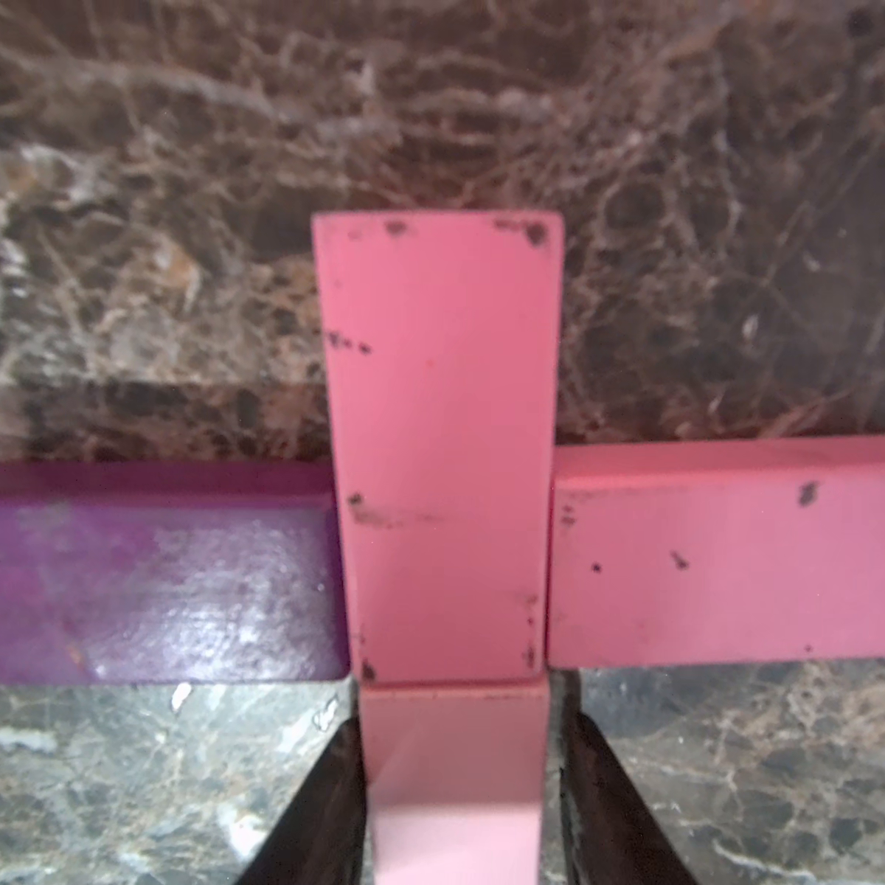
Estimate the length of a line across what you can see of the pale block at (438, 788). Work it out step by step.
Actual size: about 2.9 cm
Edges: (368, 792), (543, 783)
Apparent size = sqrt((543 - 368)^2 + (792 - 783)^2) = 175 px
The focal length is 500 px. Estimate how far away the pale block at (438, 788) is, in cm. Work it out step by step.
Depth = focal length * actual size / apparent size = 500 * 2.9 / 175 = 8.3 cm
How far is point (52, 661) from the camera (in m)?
0.074
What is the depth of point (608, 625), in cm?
7.4
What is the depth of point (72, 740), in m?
0.096
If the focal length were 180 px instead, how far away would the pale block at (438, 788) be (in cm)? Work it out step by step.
Depth = focal length * actual size / apparent size = 180 * 2.9 / 175 = 3.0 cm
